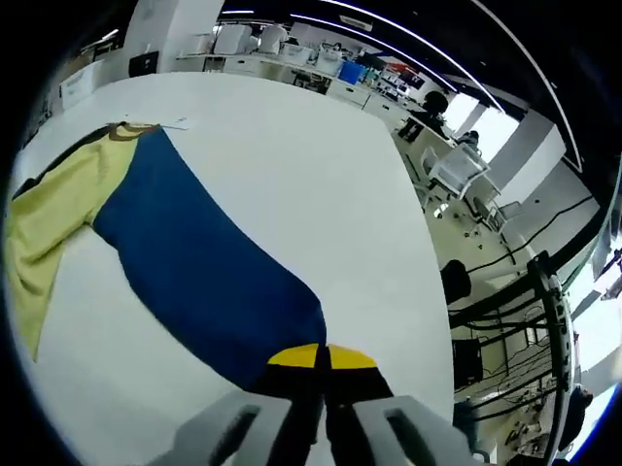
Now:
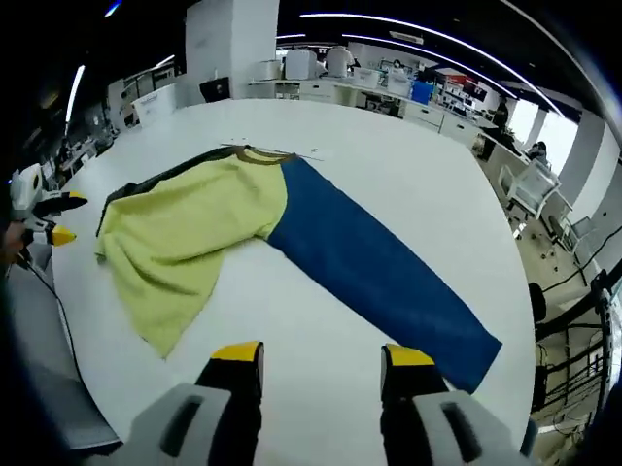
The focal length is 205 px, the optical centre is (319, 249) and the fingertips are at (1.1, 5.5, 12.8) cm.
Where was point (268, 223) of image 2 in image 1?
[94, 207]
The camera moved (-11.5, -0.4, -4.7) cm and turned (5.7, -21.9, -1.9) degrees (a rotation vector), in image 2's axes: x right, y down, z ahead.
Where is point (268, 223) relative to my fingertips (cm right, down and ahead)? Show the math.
Match in image 1: (94, 207)
Lens distortion: too large to triangulate
Depth by eye ~ 24.9 cm
Right of the camera = (x - centre x) * depth / focal length = (268 - 319) * 24.9 / 205 = -6.2 cm
Down from the camera = (y - centre y) * depth / focal length = (223 - 249) * 24.9 / 205 = -3.2 cm
From the fingertips = (right, down, depth) - fingertips = (-6.2, -3.2, 24.9) - (1.1, 5.5, 12.8) = (-7.3, -8.7, 12.1) cm
Would closing now pinch that exact spot? no
